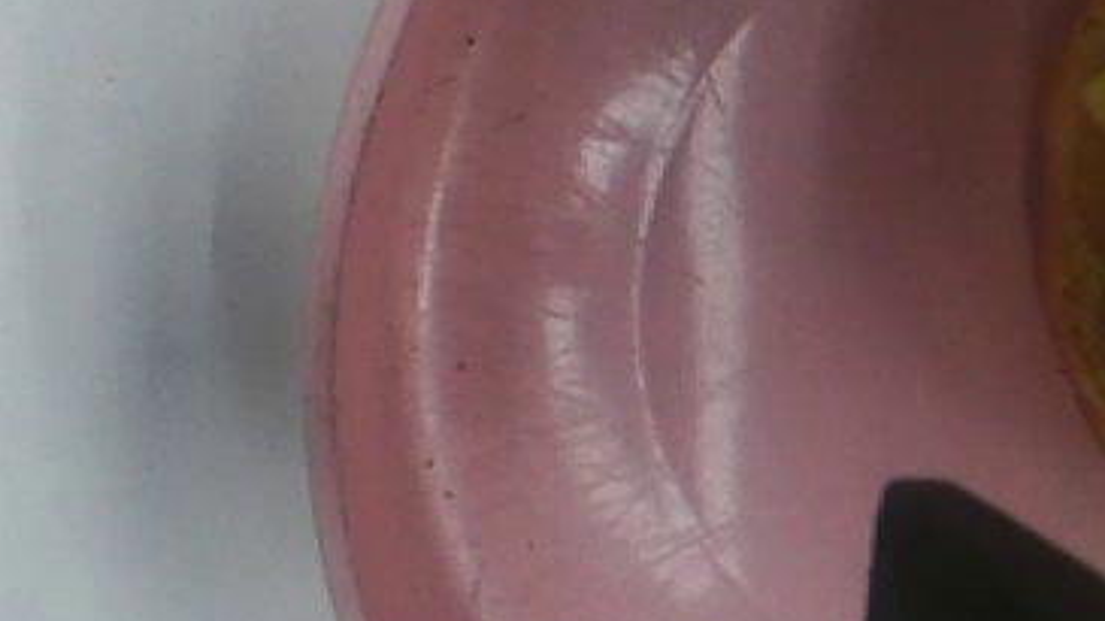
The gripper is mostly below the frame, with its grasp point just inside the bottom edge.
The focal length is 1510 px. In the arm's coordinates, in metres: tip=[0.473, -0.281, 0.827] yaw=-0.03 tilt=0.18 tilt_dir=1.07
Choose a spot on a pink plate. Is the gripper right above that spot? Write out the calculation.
Pink plate: pixel (637, 301)
Where the gripper would land: (277, 348)
Error right in the image ≈ 0.043 m
Error up in the image ≈ 0.007 m
Image right, in the arm's axes = (cos(yaw), sin(yaw)) = (cos(-0.03), sin(-0.03)) = (1.000, -0.030)
Image up, in the arm's axes = (-sin(yaw), cos(yaw)) = (0.030, 1.000)
Move = error right · image right + error up · image up = 0.043 · (1.000, -0.030) + 0.007 · (0.030, 1.000) = (0.043, 0.006) m
Target = tip + move = (0.473, -0.281) + (0.043, 0.006) = (0.516, -0.275) m
Distance to move = √(0.043² + 0.006²) = 0.043 m
Lined up (within 0.02 m)? 0.043 ≥ 0.02, so no
